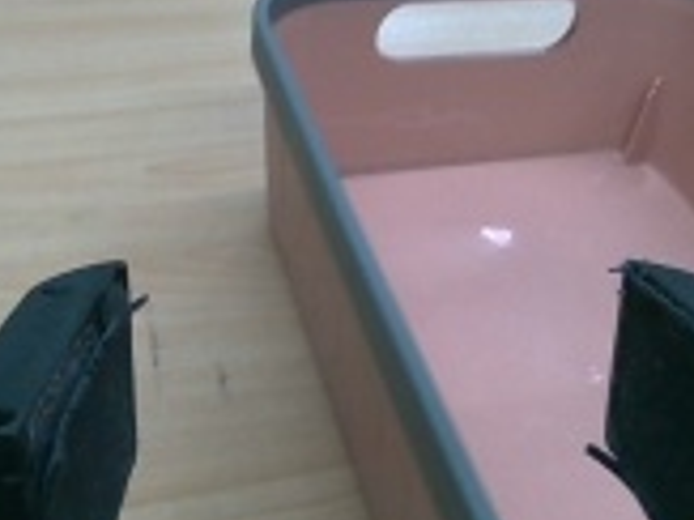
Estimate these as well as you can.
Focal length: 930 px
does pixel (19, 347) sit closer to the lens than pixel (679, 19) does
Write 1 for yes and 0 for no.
1

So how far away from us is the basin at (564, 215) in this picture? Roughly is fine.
15 inches

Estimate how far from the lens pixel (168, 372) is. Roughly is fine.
12 inches

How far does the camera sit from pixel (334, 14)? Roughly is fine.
13 inches

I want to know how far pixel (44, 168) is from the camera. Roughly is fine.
15 inches

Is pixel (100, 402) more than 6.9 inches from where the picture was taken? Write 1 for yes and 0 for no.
0

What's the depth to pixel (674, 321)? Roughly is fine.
4 inches

